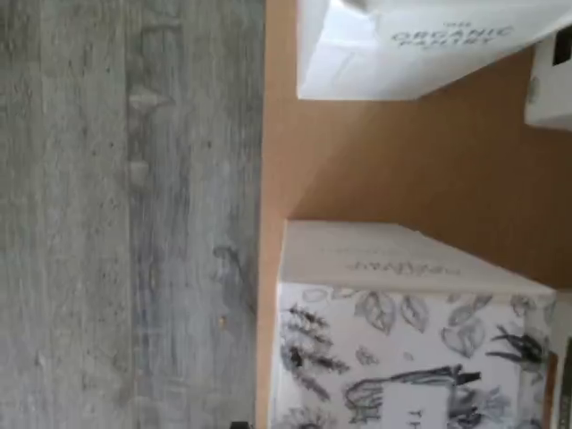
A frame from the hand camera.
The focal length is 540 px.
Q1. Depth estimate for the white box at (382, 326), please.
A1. ~4.7 in

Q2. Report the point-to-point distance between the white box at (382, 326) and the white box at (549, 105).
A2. ~8.1 in

